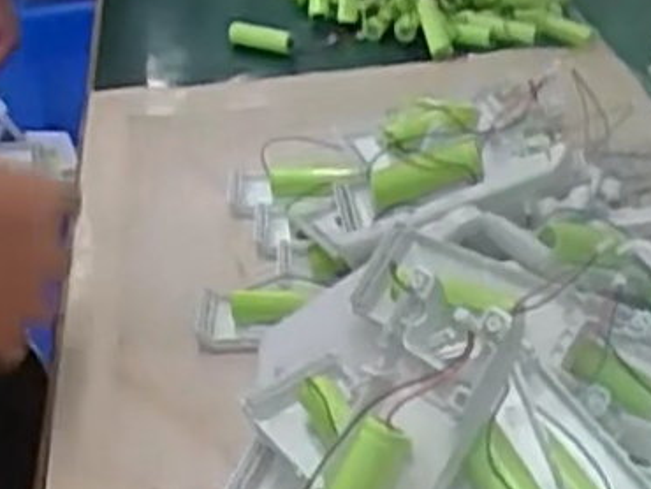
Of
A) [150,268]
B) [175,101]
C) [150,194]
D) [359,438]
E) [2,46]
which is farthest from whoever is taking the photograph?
[2,46]

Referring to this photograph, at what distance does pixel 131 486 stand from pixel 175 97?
366 mm

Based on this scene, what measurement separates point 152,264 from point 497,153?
0.649ft

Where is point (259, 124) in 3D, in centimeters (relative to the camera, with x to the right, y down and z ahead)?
(-3.9, -7.1, 70.7)

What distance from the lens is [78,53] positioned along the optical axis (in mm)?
1131

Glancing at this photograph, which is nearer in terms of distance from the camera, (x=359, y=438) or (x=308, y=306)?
(x=359, y=438)

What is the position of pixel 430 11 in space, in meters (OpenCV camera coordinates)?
(0.075, -0.166, 0.852)

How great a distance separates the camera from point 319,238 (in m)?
0.575

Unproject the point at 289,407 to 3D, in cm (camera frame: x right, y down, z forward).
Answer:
(-1.3, 5.7, 41.0)

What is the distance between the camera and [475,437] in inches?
12.32

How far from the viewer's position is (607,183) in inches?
21.48

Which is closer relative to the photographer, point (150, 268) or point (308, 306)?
point (308, 306)

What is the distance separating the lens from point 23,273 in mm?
437

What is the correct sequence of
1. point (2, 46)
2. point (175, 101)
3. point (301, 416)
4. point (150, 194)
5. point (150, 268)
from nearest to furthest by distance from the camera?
point (301, 416), point (150, 268), point (150, 194), point (175, 101), point (2, 46)

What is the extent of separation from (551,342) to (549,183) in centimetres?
9.5

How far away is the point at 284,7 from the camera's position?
91.5 centimetres

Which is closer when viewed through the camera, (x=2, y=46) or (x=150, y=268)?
(x=150, y=268)

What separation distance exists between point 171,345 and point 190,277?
0.062m

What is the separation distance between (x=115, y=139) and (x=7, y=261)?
1.066ft

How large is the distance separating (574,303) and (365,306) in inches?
3.04

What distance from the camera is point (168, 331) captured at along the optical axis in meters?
0.552

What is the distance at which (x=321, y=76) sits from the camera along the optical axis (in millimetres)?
814

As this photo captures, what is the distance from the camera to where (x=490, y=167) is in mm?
496
